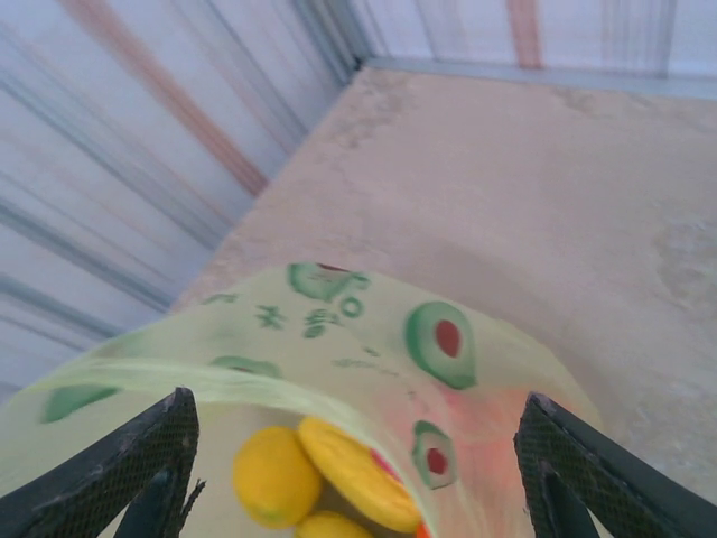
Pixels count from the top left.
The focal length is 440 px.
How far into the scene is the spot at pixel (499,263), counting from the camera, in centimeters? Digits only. 39.2
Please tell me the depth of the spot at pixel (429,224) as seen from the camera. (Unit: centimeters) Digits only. 45.0
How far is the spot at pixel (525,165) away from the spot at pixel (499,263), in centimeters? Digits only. 11.4
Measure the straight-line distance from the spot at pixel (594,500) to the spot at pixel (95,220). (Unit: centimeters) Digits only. 60.5
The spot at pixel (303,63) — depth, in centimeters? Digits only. 66.5
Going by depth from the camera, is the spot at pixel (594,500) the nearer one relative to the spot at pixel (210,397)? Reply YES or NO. YES.
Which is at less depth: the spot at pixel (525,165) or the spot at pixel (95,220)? spot at pixel (525,165)
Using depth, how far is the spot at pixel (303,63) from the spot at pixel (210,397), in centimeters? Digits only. 59.1
